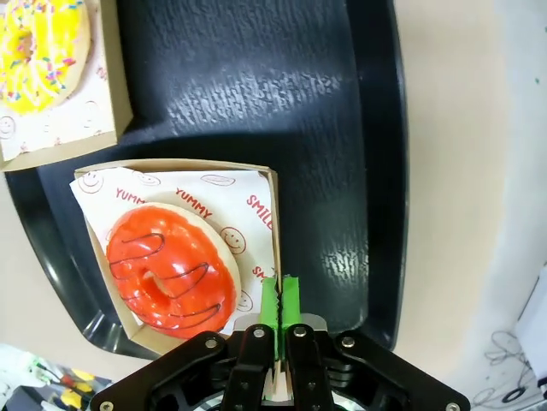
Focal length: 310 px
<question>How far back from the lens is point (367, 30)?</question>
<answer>Close to 5.2 in.</answer>
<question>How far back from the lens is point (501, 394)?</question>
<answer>Close to 61.5 in.</answer>
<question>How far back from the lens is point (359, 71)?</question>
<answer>Close to 5.9 in.</answer>
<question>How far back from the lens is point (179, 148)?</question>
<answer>Close to 7.1 in.</answer>
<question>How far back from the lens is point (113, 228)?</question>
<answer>Close to 6.2 in.</answer>
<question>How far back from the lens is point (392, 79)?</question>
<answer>Close to 5.2 in.</answer>
